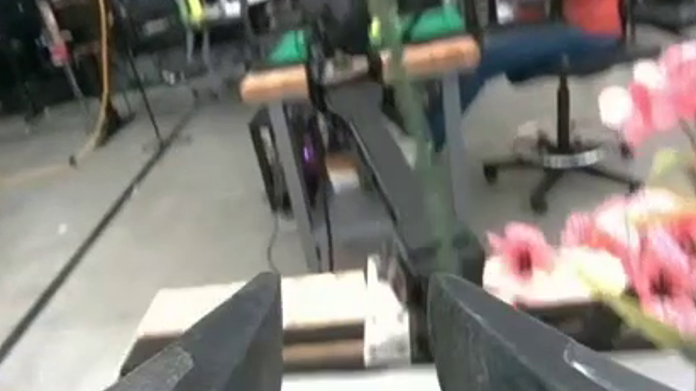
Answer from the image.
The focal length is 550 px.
Please tell me whether the point at (26, 183) or the point at (39, 58) is farther from the camera. -> That's the point at (39, 58).
Please tell me whether the point at (139, 137) or the point at (441, 29) is farther from the camera. -> That's the point at (139, 137).
Please tell me whether the point at (232, 183) or the point at (473, 66) is farther from the camera. -> That's the point at (232, 183).
